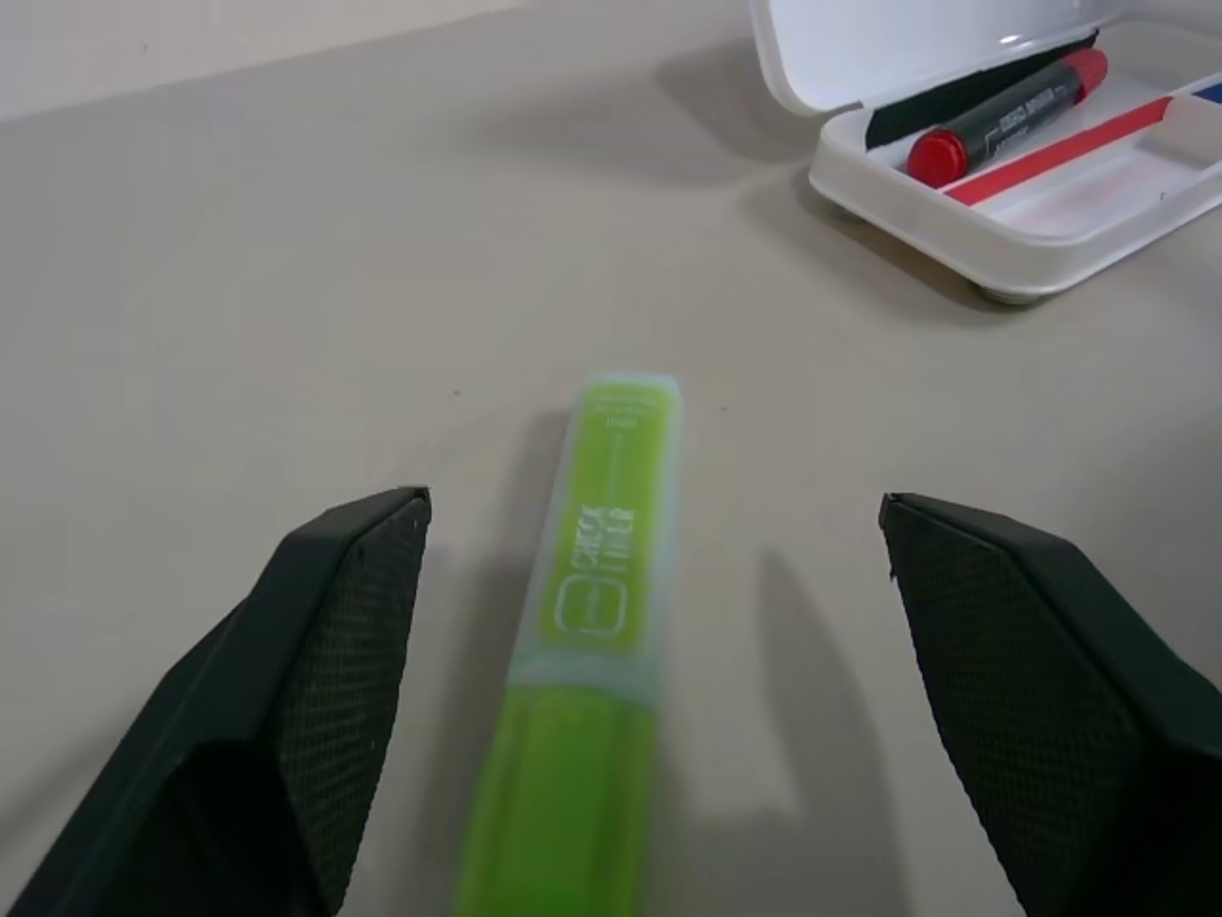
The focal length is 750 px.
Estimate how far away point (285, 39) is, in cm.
36.1
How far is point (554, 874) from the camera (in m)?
0.091
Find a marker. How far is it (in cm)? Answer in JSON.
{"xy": [957, 148], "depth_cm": 22.0}
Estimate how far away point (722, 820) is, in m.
0.110
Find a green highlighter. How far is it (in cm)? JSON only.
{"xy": [558, 839], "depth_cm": 9.3}
